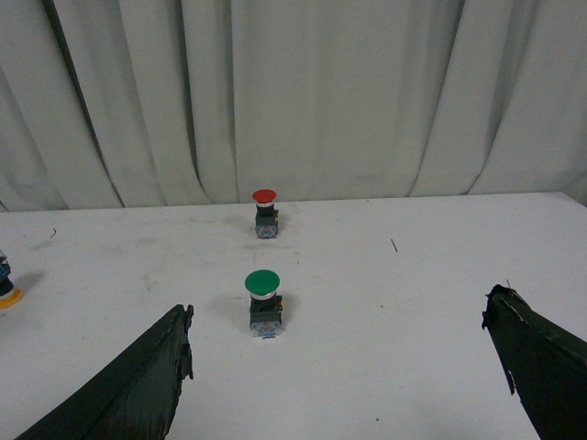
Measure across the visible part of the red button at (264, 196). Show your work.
Actual span ≈ 3.7 cm
Edge pixels: (252, 196), (275, 196)
Apparent span = 275 − 252 = 23 px
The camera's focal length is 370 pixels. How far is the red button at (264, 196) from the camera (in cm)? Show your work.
Distance = focal length × actual span / apparent span = 370 × 3.7 / 23 = 59.5 cm
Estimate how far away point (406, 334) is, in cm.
42.8
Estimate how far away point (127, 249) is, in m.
0.591
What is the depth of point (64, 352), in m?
0.418
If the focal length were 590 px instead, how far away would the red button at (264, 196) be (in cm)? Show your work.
Distance = focal length × actual span / apparent span = 590 × 3.7 / 23 = 94.9 cm
